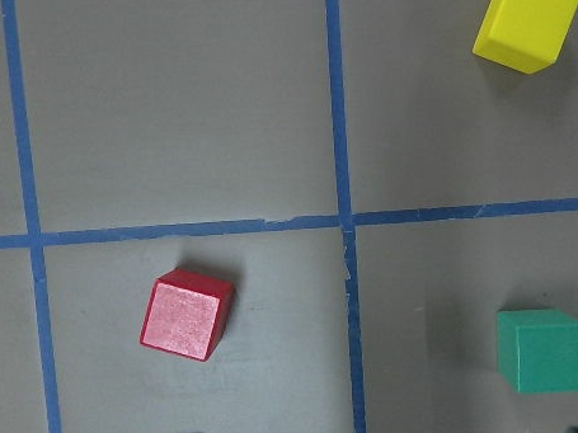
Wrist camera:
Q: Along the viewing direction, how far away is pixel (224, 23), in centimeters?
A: 44.8cm
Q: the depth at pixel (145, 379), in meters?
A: 0.474m
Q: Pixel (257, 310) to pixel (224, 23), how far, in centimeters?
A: 22.0cm
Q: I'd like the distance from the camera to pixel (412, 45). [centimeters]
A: 44.0cm
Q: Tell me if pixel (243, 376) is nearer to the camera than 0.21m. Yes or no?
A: no
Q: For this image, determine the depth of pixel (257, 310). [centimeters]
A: 46.4cm
